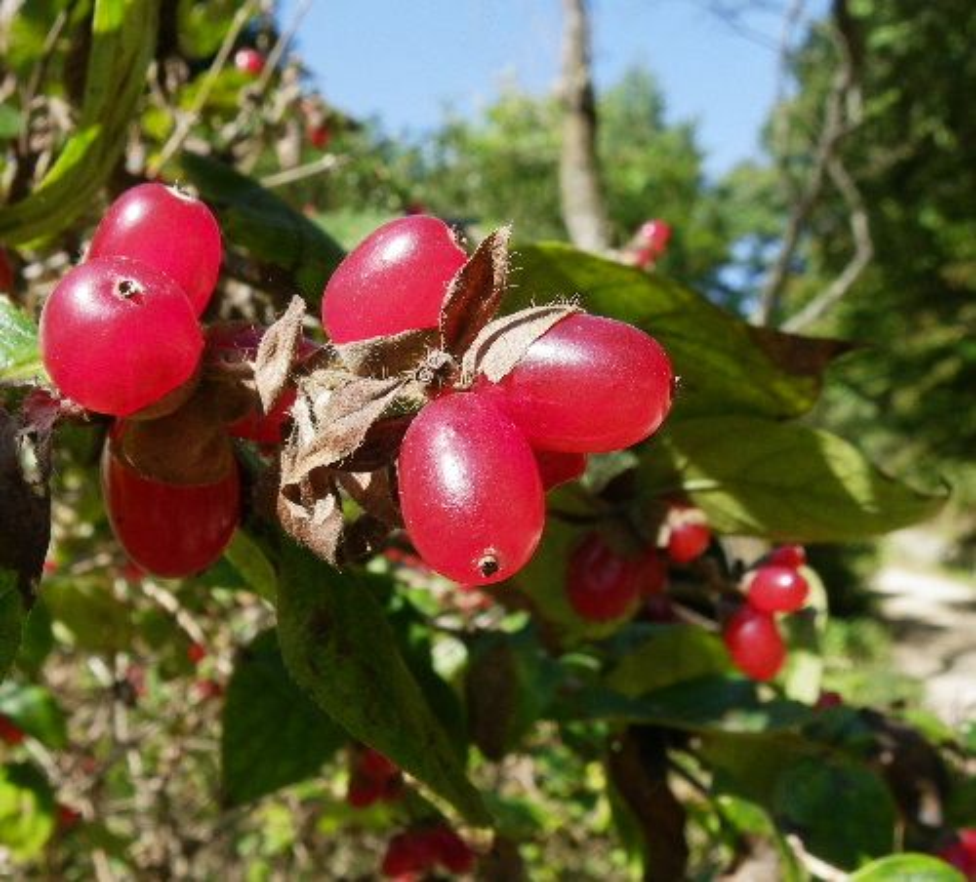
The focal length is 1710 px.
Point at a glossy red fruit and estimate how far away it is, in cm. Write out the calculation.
Location: (469, 490)
Opposite edges: (447, 395), (490, 582)
Apparent size = sqrt((490 - 447)^2 + (582 - 395)^2) = 192 px
Actual size: about 1.2 cm
Distance = focal length * actual size / apparent size = 1710 * 1.2 / 192 = 10.7 cm
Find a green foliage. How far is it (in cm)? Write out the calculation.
Location: (364, 674)
Opposite edges: (282, 551), (475, 822)
Apparent size = sqrt((475 - 282)^2 + (822 - 551)^2) = 333 px
Actual size: about 2.6 cm
Distance = focal length * actual size / apparent size = 1710 * 2.6 / 333 = 13.4 cm
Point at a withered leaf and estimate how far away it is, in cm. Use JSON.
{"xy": [475, 293], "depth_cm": 11.0}
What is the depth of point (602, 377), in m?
0.108
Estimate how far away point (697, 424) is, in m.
0.183
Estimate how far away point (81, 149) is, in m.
0.167
